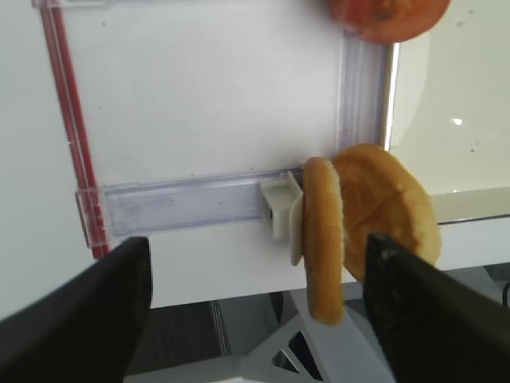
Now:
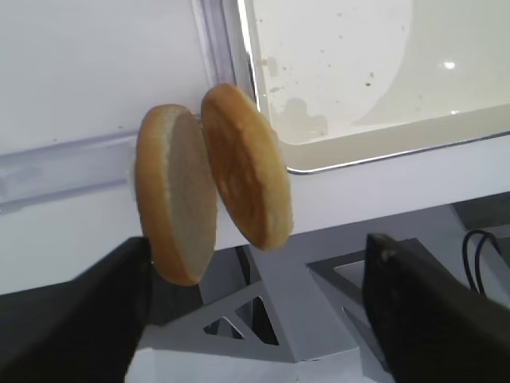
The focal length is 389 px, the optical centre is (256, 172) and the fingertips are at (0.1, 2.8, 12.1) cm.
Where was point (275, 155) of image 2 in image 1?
[433, 218]
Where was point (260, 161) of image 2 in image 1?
[420, 221]
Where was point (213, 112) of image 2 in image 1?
[357, 169]
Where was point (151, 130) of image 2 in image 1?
[324, 183]
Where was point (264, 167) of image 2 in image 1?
[422, 227]
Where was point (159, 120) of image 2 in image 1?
[329, 174]
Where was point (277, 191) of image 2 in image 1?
[431, 248]
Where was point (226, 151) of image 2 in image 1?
[368, 204]
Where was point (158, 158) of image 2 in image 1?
[337, 211]
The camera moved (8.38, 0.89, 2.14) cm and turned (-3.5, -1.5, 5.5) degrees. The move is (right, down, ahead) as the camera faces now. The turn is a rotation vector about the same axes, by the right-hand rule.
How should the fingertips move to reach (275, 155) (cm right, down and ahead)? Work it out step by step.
Match in image 1: (433, 218)
Lens distortion: small
Corrected for the turn = (433, 218) rotated by (3.5, 1.5, -5.5) degrees = (447, 177)
Parallax in x = 447 − 275 = 172 px
Pixels from centre = 447 − 256 = 191 px
Depth = (focal length × move right − pixels from centre × move ahead) / parallax = (389 × 8.38 − 191 × 2.14) / 172 = (3259.82 − 408.74) / 172 = 2851.08 / 172 = 16.6 cm
Right of the camera = (x − centre x) × depth / focal length = (275 − 256) × 16.6 / 389 = 0.8 cm
Down from the camera = (y − centre y) × depth / focal length = (155 − 172) × 16.6 / 389 = -0.7 cm
From the fingertips = (right, down, depth) − fingertips = (0.8, -0.7, 16.6) − (0.1, 2.8, 12.1) = (0.7, -3.5, 4.5) cm
Would closing now pinch that exact spot? no
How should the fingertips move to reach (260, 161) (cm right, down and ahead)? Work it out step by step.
Match in image 1: (420, 221)
Lens distortion: small
Corrected for the turn = (420, 221) rotated by (3.5, 1.5, -5.5) degrees = (434, 181)
Parallax in x = 434 − 260 = 174 px
Pixels from centre = 434 − 256 = 178 px
Depth = (focal length × move right − pixels from centre × move ahead) / parallax = (389 × 8.38 − 178 × 2.14) / 174 = (3259.82 − 380.92) / 174 = 2878.9 / 174 = 16.5 cm
Right of the camera = (x − centre x) × depth / focal length = (260 − 256) × 16.5 / 389 = 0.2 cm
Down from the camera = (y − centre y) × depth / focal length = (161 − 172) × 16.5 / 389 = -0.5 cm
From the fingertips = (right, down, depth) − fingertips = (0.2, -0.5, 16.5) − (0.1, 2.8, 12.1) = (0.1, -3.3, 4.4) cm
Would closing now pinch that exact spot? no
